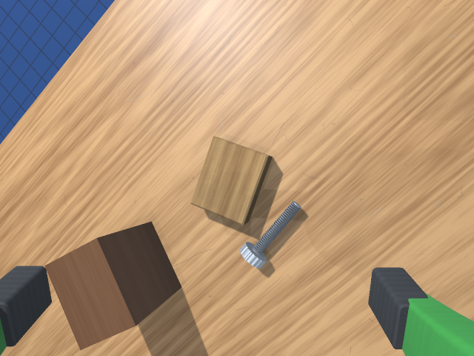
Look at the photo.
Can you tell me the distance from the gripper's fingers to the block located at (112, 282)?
Approx. 4.5 in.

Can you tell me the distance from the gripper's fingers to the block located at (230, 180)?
Approx. 4.8 in.

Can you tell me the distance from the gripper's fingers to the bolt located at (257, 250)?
Approx. 5.0 in.

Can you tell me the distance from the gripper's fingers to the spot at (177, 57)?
Approx. 7.8 in.

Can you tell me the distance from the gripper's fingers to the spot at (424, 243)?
Approx. 6.7 in.

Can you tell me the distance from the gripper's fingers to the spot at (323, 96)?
Approx. 6.6 in.

